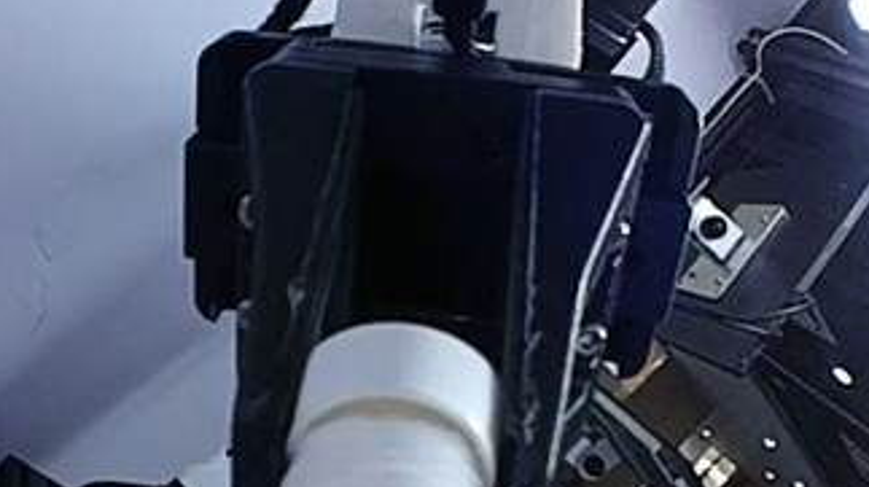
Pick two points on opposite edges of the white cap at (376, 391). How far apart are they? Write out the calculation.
True size ≈ 2.4 cm
Endpoints: (305, 382), (497, 408)
Apparent size = sqrt((497 - 305)^2 + (408 - 382)^2) = 194 px
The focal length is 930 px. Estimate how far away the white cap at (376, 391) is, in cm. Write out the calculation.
Distance from the camera = focal length * true size / apparent size = 930 * 2.4 / 194 = 11.5 cm
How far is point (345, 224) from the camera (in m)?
0.141
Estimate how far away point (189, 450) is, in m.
0.803
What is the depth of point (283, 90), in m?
0.155
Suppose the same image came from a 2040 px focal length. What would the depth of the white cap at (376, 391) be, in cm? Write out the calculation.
Distance from the camera = focal length * true size / apparent size = 2040 * 2.4 / 194 = 25.2 cm
